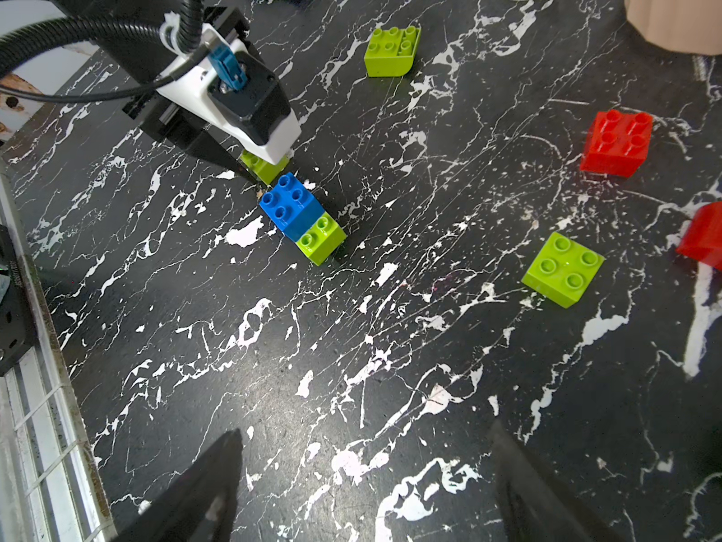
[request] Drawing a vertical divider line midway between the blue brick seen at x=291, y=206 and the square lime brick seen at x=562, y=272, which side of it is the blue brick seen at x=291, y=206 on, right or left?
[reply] left
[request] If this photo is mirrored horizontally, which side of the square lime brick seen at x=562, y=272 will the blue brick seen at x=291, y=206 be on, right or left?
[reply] right
